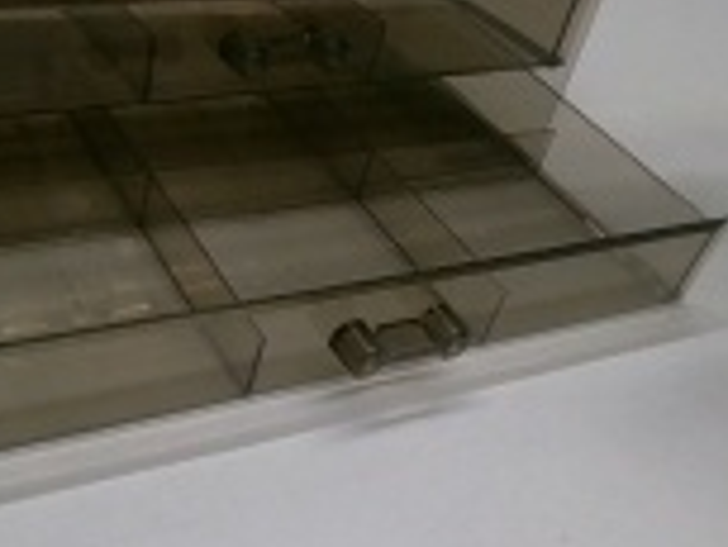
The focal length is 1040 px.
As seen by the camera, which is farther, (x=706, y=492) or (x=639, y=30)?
(x=639, y=30)

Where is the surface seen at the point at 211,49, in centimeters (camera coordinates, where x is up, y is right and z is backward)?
(5.7, -4.0, -26.7)

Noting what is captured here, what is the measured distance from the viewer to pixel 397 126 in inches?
14.27

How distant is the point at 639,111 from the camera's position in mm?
433

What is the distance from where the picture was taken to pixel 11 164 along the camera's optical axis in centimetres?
29.0

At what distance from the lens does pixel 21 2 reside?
0.23 meters

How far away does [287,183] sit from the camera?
1.043 feet

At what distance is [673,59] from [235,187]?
0.26 metres

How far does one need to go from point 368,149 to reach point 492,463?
13.4cm

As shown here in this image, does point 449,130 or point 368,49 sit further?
point 449,130

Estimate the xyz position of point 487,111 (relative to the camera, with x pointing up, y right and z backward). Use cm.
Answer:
(5.6, 4.1, -37.2)

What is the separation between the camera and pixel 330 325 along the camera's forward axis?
9.45 inches

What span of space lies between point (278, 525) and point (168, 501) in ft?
0.08

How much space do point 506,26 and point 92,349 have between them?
0.17m

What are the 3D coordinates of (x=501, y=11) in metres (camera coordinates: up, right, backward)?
(0.076, 0.039, -0.316)

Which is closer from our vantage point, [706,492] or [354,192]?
[706,492]

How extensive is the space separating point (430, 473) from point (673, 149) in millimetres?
221

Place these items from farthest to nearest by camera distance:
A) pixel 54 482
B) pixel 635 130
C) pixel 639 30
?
pixel 639 30 > pixel 635 130 > pixel 54 482

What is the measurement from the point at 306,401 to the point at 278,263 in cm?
5.2

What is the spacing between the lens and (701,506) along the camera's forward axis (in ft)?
0.84

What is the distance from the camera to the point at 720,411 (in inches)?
11.30

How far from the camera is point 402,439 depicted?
0.807 ft

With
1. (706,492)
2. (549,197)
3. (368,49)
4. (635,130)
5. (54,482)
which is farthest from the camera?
(635,130)
